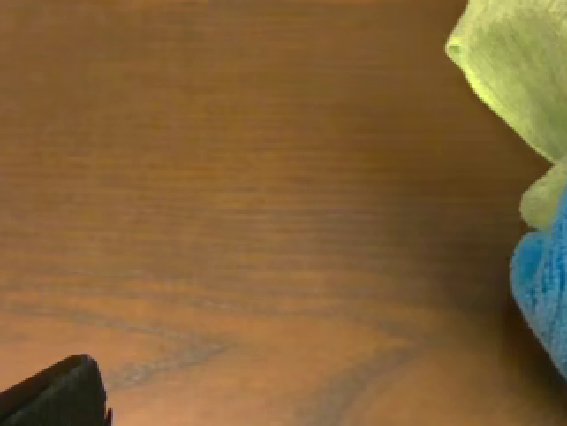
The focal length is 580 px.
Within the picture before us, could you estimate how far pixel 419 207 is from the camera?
10.50 inches

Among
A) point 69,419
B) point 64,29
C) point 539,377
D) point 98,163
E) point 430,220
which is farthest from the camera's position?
point 64,29

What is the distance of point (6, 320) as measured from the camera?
27.3 centimetres

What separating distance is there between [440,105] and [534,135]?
0.05 metres

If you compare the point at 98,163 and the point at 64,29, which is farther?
the point at 64,29

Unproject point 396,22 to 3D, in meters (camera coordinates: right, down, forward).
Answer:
(0.061, -0.103, 0.300)

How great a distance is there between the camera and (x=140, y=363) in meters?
0.26

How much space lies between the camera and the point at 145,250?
0.28 metres

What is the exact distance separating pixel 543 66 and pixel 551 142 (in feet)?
0.12

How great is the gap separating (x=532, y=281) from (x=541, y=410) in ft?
0.21

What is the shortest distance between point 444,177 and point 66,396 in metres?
0.21

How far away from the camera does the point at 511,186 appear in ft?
0.87

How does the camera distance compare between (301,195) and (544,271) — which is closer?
(544,271)

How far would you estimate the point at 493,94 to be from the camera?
272 millimetres

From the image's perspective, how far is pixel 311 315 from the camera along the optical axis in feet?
0.85

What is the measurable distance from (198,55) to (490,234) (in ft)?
0.57

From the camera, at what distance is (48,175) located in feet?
0.96

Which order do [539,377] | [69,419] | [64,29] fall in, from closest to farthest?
[69,419] → [539,377] → [64,29]

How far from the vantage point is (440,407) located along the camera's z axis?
0.783ft

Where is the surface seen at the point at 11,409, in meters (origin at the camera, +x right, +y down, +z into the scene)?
(-0.035, 0.025, 0.082)

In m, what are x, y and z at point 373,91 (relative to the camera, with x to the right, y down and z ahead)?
(0.047, -0.063, 0.289)

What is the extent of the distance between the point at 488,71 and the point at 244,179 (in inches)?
5.15

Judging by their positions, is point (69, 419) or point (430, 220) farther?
point (430, 220)
